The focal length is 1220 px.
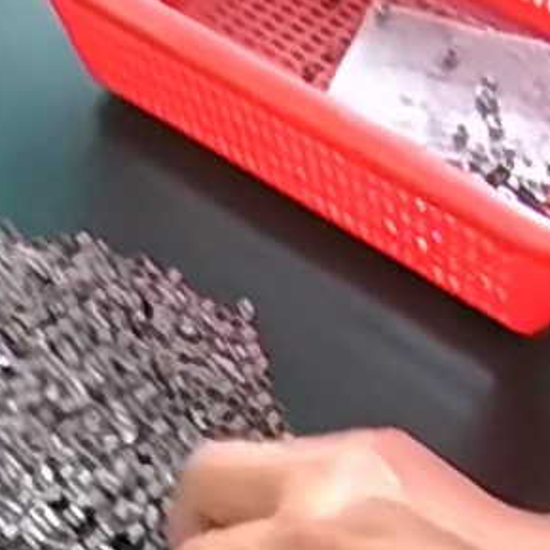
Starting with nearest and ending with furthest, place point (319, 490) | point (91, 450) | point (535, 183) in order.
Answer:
point (319, 490) < point (91, 450) < point (535, 183)

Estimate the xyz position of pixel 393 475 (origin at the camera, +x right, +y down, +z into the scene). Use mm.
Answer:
(35, 60, 360)

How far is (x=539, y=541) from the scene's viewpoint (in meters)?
0.357

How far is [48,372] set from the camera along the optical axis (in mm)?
459

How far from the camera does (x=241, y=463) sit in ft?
1.215

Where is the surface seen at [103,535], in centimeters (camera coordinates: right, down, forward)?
(-5.9, 8.9, 41.8)

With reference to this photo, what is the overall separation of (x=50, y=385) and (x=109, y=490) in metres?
0.051

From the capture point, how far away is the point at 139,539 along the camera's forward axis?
419mm

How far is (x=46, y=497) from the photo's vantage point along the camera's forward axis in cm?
42.2

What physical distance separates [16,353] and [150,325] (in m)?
0.052

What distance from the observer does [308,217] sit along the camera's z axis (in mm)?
506

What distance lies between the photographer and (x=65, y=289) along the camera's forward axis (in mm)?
486

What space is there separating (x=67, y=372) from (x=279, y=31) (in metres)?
0.217

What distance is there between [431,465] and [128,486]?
0.112 meters

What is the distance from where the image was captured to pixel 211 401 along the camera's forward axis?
1.472 ft

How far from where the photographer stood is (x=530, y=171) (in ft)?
1.722

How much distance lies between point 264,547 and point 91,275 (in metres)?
0.179

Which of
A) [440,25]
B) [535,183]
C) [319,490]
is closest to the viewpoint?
[319,490]

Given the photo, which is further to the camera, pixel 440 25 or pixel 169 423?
pixel 440 25

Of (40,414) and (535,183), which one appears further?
(535,183)

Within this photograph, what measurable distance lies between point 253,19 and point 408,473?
290mm

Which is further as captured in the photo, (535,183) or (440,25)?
(440,25)

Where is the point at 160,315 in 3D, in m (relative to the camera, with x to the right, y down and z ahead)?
(-0.045, 0.016, 0.477)
